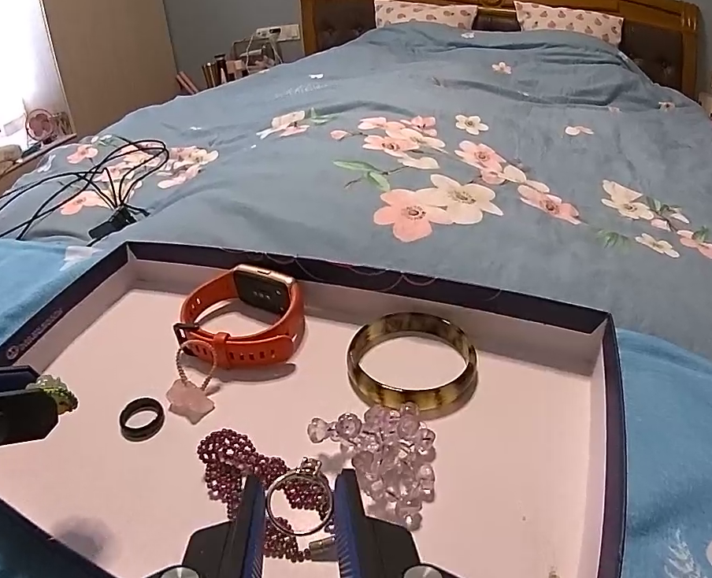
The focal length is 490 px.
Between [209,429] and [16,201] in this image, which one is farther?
[16,201]

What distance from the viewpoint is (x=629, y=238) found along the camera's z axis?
1.670ft

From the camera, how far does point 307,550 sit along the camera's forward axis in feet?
0.497

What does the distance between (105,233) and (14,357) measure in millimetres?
455

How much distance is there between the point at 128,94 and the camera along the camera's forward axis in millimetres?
2359

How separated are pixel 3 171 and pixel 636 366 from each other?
2398 mm

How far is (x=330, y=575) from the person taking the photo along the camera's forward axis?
145mm

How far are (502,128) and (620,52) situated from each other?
1.162 meters

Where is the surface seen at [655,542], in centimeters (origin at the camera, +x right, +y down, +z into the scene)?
(12.2, 9.1, 14.4)

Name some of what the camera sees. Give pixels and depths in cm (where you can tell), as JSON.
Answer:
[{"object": "black ring", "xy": [142, 416]}, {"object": "clear crystal bracelet", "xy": [391, 450]}, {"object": "bangle", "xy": [410, 365]}, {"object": "pendant", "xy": [54, 391], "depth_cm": 14.2}, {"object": "purple bead bracelet", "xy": [238, 455]}, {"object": "smartwatch", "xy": [250, 325]}]

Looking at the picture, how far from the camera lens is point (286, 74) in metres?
1.438

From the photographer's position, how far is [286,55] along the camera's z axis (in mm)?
2329

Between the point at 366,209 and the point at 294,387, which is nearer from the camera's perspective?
the point at 294,387

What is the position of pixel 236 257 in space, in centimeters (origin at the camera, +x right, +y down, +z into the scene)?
(-6.9, -2.0, 27.9)

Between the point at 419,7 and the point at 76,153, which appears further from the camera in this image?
the point at 419,7

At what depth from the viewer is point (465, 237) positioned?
463mm

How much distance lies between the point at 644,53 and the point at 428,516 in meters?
2.092

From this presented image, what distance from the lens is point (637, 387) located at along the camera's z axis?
0.680 feet
